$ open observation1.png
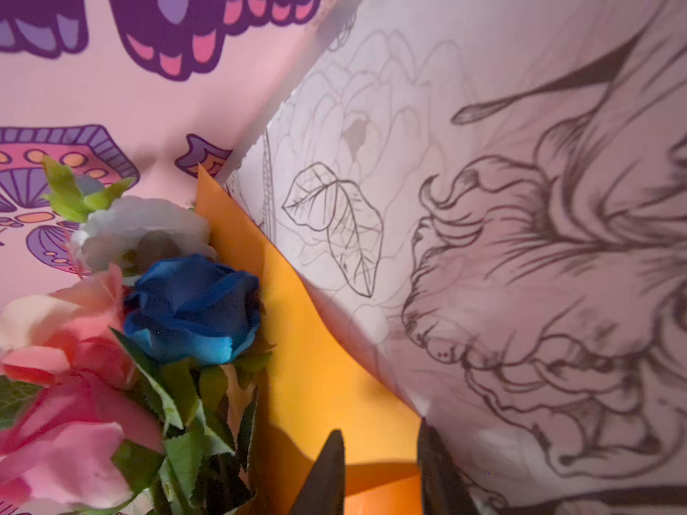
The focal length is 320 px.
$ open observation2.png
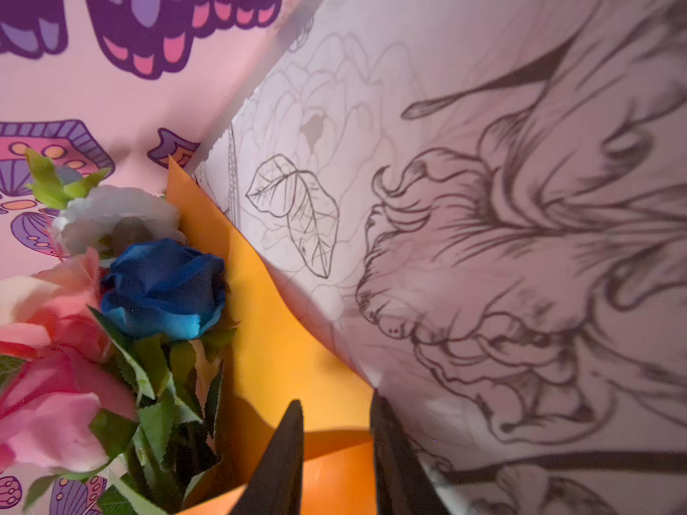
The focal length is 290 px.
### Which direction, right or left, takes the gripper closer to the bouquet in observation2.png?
left

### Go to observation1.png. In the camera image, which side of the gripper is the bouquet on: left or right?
left

